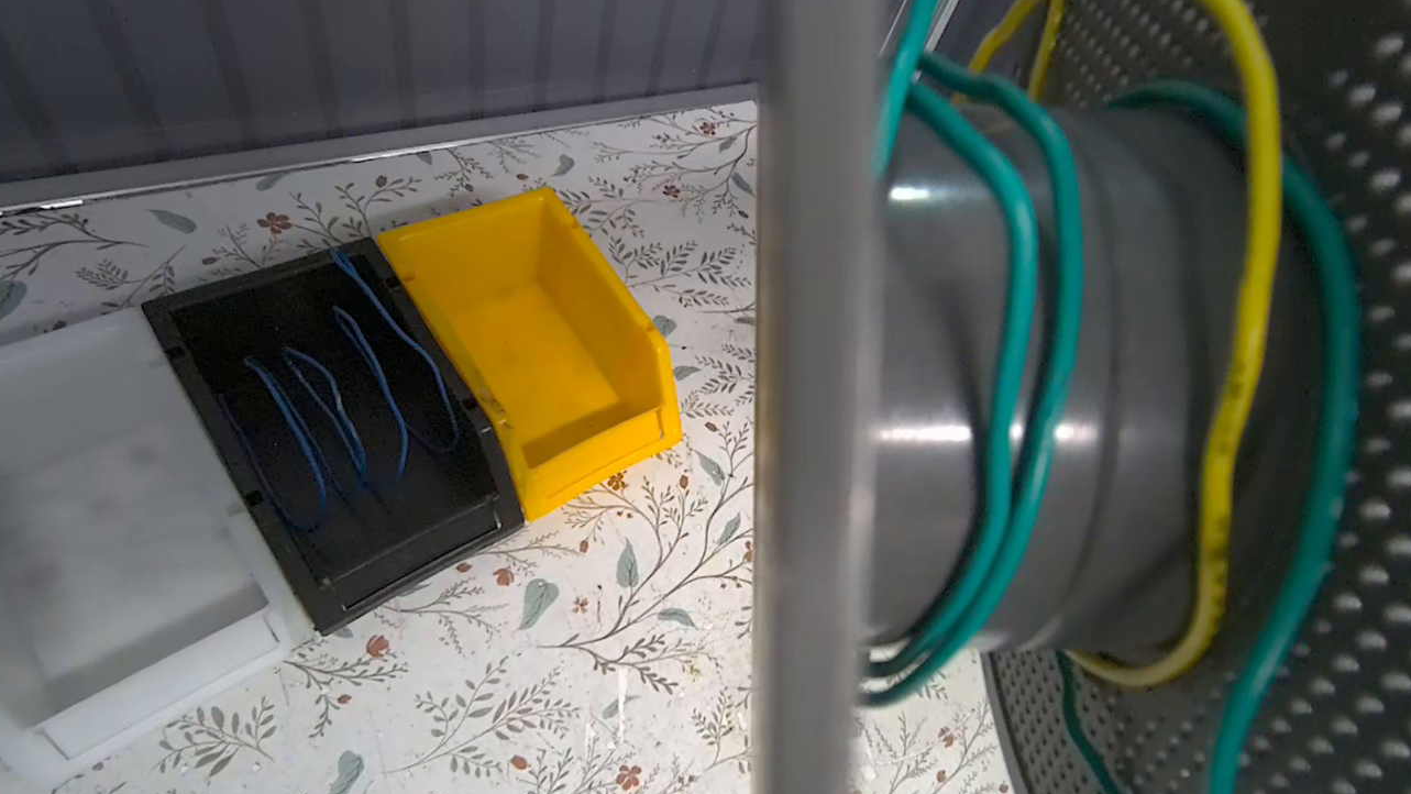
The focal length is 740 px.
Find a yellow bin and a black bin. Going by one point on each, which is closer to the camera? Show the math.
Yellow bin: at (532, 337), depth ≈ 53.9 cm
Black bin: at (349, 439), depth ≈ 46.2 cm
Depths: 46.2 < 53.9
Closer: black bin
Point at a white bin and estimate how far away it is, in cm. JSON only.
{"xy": [52, 529], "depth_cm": 39.5}
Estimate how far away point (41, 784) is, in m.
0.328
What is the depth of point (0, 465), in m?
0.389
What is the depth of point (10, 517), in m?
0.391
